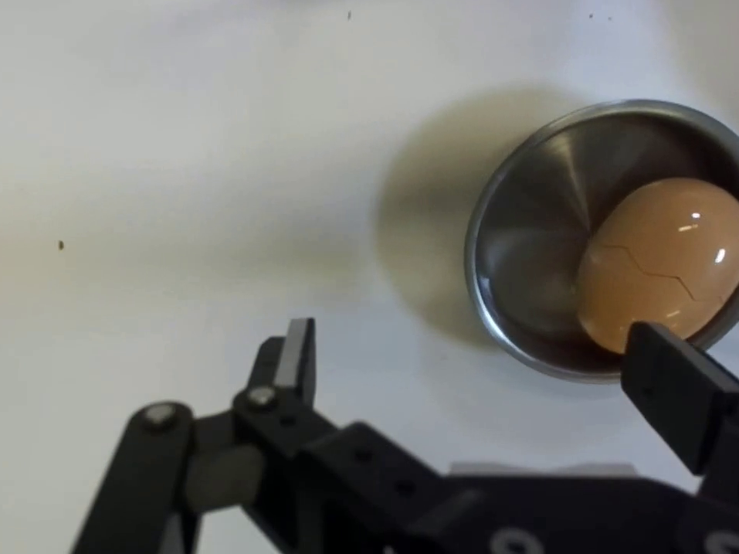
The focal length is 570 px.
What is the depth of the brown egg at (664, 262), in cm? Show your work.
Real size ≈ 6.1 cm
Edges: (599, 344), (723, 189)
Size in pixels = √((723 − 599)² + (344 − 189)²) = 198 px
Distance = focal length × real size / size in pixels = 570 × 6.1 / 198 = 17.6 cm
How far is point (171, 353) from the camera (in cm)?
24.9
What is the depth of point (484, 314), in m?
0.20
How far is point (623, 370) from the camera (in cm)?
16.3
